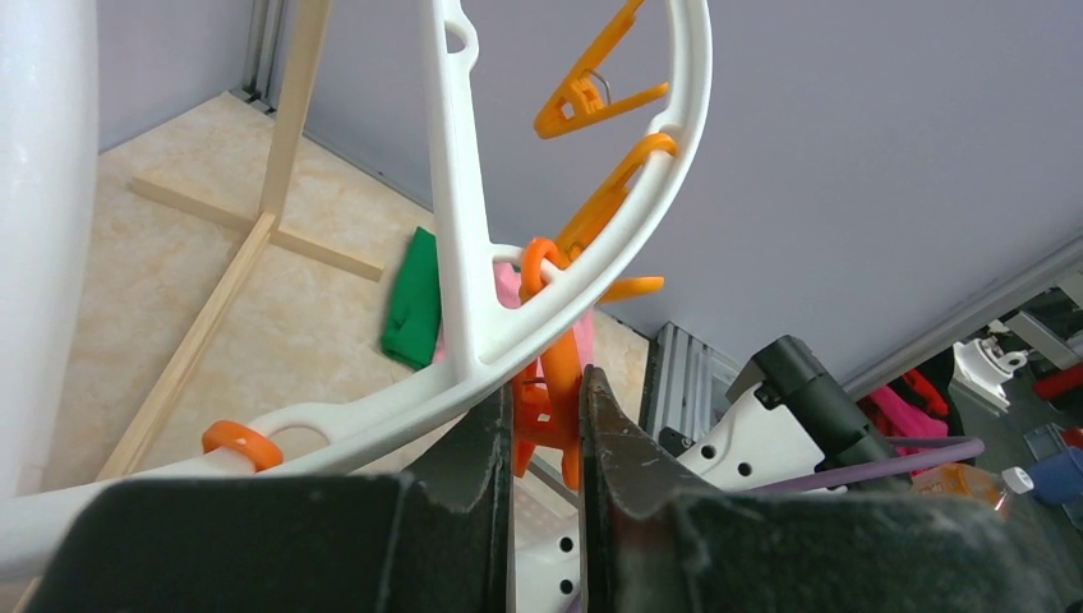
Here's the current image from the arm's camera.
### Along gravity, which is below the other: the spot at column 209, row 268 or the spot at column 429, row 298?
the spot at column 209, row 268

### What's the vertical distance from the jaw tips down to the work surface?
40.7 cm

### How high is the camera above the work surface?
51.4 cm

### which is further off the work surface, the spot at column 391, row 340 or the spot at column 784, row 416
the spot at column 784, row 416

